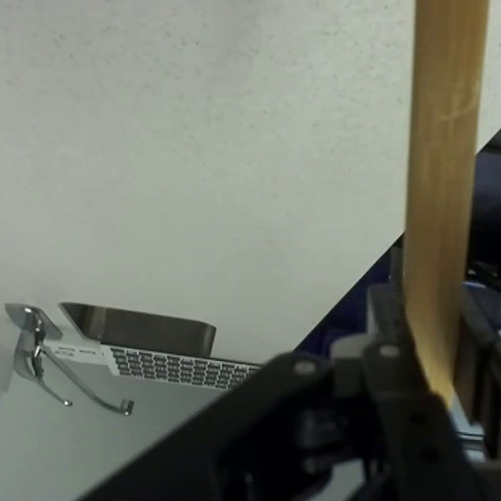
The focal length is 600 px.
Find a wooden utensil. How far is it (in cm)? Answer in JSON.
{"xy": [446, 148], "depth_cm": 12.8}
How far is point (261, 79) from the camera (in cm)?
36.0
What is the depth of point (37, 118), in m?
0.428
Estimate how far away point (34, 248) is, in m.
0.685
